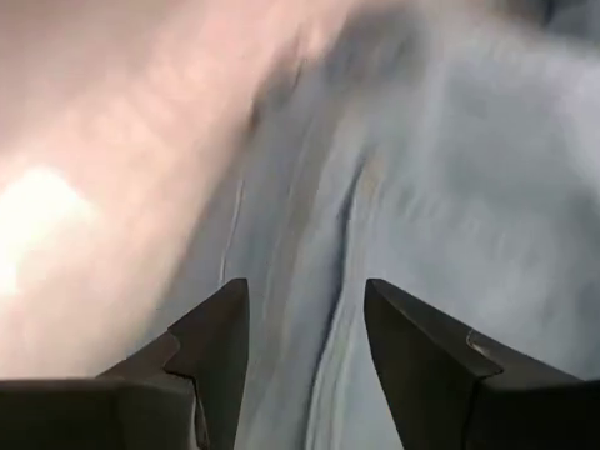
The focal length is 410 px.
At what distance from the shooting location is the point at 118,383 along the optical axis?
3.5 cm

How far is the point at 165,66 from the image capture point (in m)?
0.243

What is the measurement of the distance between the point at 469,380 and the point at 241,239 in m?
0.179

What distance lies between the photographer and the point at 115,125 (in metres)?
0.222

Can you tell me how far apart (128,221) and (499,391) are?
8.09 inches

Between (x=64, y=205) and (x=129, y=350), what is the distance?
8.4cm

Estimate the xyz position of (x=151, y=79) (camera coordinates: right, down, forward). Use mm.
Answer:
(-89, -87, 237)

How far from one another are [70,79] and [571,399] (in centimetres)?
24.8

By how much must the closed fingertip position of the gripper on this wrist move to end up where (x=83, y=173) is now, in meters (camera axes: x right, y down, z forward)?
(-0.119, -0.048, 0.099)

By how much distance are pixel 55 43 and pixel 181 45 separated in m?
0.072

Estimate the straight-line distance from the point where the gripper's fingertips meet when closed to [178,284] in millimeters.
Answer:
136

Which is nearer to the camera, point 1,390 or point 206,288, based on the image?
point 1,390

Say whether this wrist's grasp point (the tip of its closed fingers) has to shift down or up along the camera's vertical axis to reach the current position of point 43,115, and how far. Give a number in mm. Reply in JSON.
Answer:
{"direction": "up", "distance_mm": 78}

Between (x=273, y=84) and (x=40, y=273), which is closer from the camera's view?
(x=40, y=273)

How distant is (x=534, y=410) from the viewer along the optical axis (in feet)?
0.161

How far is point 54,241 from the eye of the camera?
0.197 metres

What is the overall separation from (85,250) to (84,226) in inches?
0.50

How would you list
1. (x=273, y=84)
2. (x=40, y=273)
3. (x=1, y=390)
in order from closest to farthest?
(x=1, y=390) < (x=40, y=273) < (x=273, y=84)

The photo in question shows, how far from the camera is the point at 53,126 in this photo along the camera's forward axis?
20.4 cm

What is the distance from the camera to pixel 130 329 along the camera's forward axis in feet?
0.693

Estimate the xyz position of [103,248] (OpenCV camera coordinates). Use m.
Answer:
(-0.106, 0.012, 0.210)

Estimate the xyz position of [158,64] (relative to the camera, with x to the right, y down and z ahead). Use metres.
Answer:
(-0.087, -0.098, 0.240)

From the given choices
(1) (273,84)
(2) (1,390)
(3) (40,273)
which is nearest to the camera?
(2) (1,390)

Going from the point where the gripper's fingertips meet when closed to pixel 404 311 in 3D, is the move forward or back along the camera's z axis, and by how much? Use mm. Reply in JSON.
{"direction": "back", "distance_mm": 26}

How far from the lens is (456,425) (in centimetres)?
6.5

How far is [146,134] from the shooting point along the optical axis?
0.758 feet
